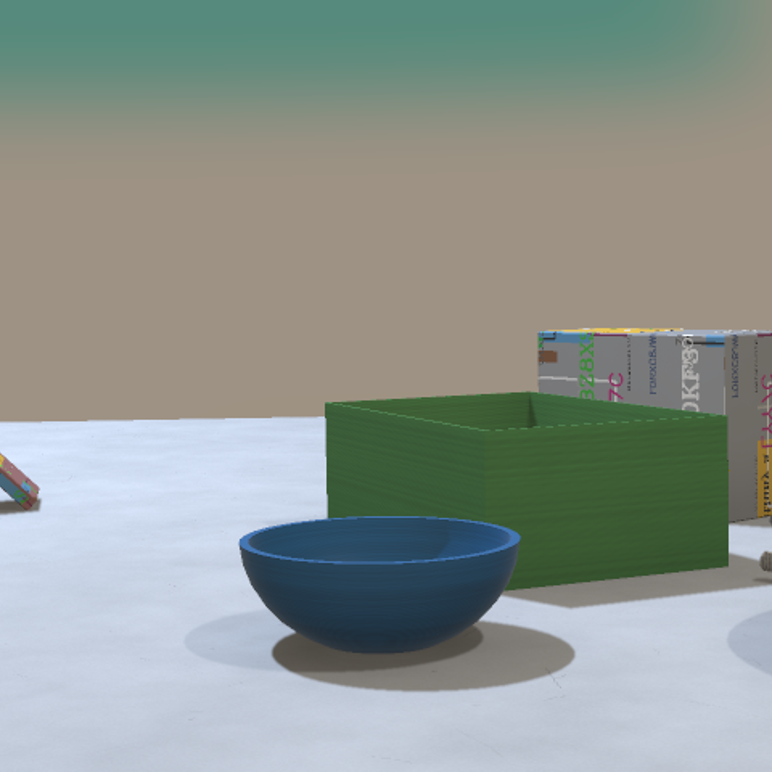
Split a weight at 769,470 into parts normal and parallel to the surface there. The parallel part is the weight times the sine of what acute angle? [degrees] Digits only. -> 90
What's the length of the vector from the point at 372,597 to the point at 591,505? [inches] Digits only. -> 6.3
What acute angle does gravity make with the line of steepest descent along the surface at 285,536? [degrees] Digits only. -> 10
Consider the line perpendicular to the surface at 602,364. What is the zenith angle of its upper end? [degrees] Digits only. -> 90
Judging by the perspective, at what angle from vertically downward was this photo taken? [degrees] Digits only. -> 86
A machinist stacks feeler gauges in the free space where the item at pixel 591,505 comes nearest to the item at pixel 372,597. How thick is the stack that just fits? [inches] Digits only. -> 1.4
